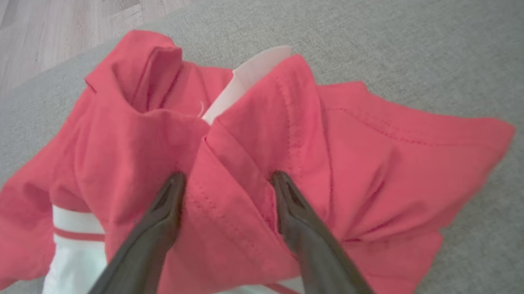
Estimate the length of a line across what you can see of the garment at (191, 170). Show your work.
Actual size ≈ 22.1 cm
Edge pixels: (32, 159), (475, 192)
Size in the image = √((475 - 32)² + (192 - 159)²) = 444 px
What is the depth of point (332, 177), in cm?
9.8
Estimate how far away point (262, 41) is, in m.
0.181
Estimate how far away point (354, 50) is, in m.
0.156
